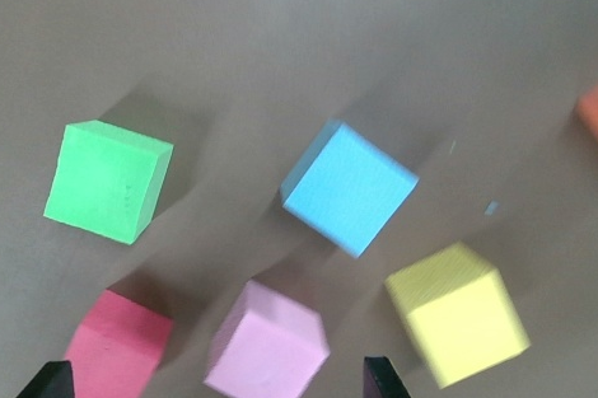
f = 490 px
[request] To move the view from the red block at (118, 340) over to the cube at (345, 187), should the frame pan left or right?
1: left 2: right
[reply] 2
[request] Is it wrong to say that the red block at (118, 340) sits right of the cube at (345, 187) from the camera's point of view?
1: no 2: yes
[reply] 2
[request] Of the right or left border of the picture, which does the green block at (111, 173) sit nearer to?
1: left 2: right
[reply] 1
